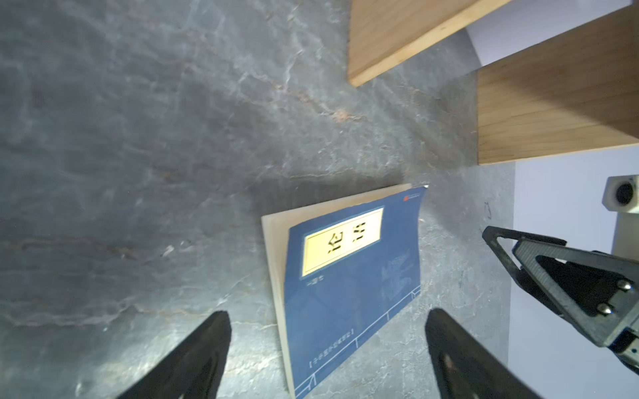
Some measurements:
jaw tips to the yellow label located at (329,244) forward along the gripper's pointing direction (cm) = 7.9
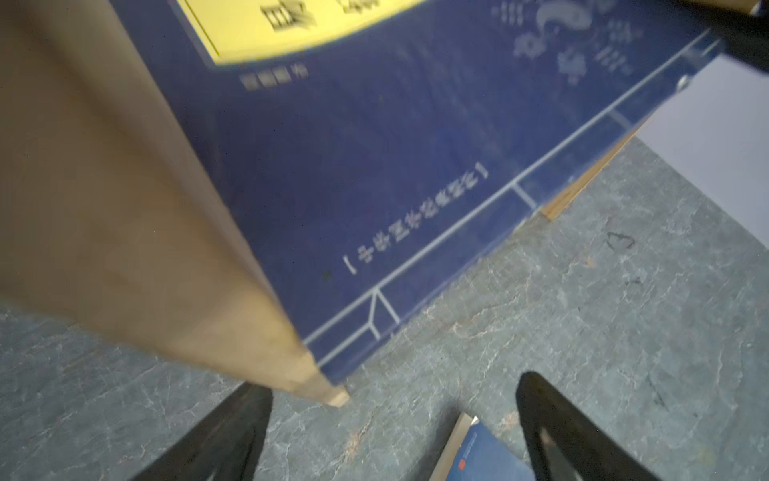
jaw tips to the yellow label located at (246,31) forward along the gripper's pointing direction (cm) = 5.0
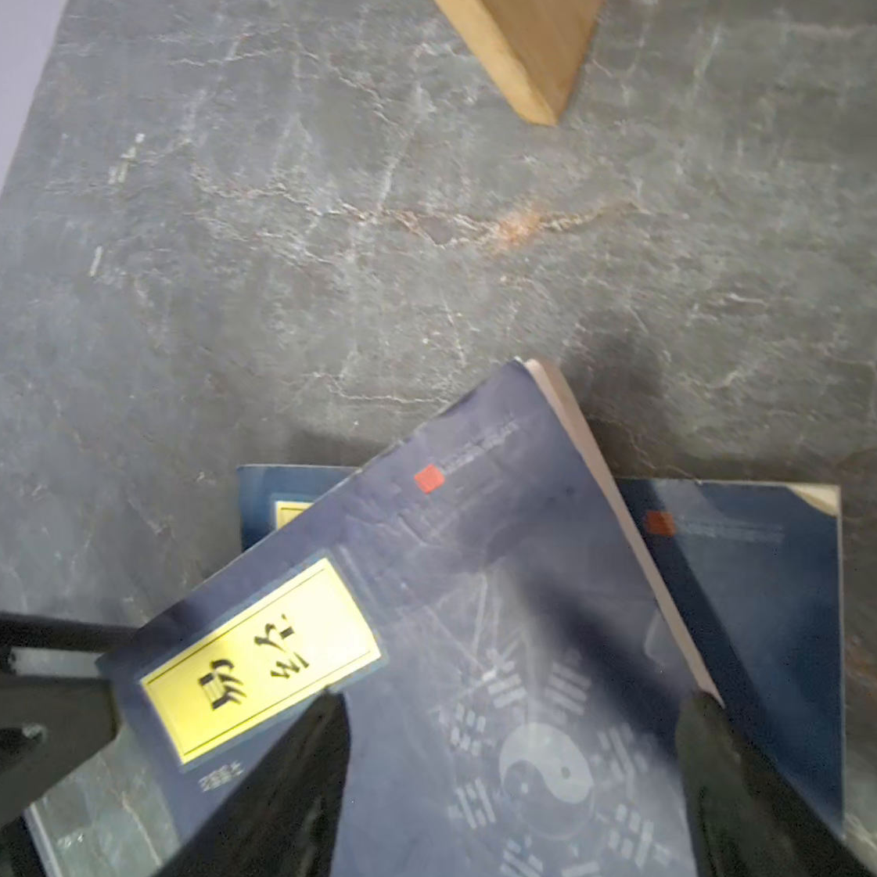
jaw tips to the yellow label located at (296,641) forward along the gripper's pointing direction (cm) = 5.3
